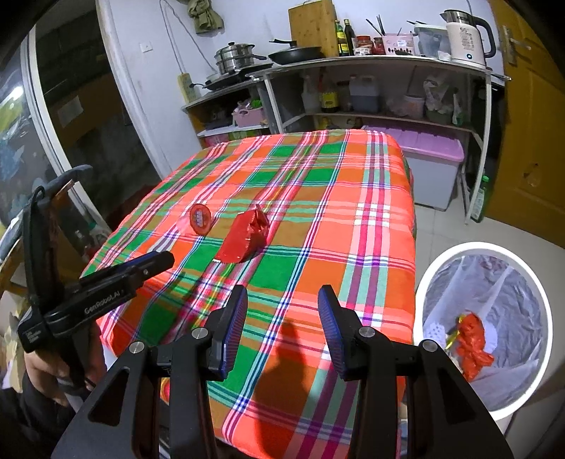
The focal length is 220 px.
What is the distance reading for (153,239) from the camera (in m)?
0.337

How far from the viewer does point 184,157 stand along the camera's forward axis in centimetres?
140.6

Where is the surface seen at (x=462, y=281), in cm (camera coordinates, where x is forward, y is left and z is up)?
(24.6, -28.3, -6.9)

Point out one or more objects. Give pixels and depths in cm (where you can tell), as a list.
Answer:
- round red lid [200, 218]: 29.7 cm
- clear bag liner [511, 300]

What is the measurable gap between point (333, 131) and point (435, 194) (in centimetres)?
71.3

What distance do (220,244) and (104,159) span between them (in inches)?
118.20

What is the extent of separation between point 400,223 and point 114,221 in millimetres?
2627

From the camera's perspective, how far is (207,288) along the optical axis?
0.233 metres

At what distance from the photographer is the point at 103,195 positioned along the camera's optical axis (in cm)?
213.0

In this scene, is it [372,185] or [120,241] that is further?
[120,241]

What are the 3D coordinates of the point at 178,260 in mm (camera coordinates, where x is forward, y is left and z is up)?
(285, 147, -33)

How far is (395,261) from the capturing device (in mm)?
196

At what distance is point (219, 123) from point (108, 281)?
4.825 ft

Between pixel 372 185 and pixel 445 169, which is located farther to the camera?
pixel 445 169

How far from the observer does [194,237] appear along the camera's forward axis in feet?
1.016

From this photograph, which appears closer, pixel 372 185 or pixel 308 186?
pixel 372 185

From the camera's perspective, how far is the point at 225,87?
1.020 m

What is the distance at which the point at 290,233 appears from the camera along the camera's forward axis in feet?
0.862
